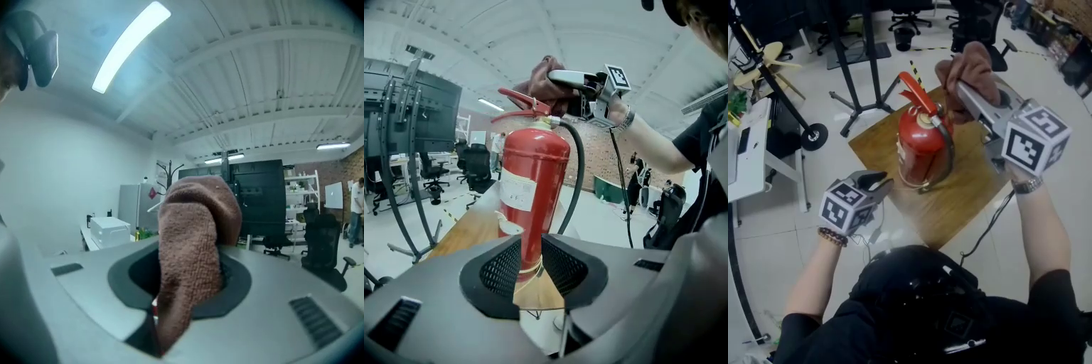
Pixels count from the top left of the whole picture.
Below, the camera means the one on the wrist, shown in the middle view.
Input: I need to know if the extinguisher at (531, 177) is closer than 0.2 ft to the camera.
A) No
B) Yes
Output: A
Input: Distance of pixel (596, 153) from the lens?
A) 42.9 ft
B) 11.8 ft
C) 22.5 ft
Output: B
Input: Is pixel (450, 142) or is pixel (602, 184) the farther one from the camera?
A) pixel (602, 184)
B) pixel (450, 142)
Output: A
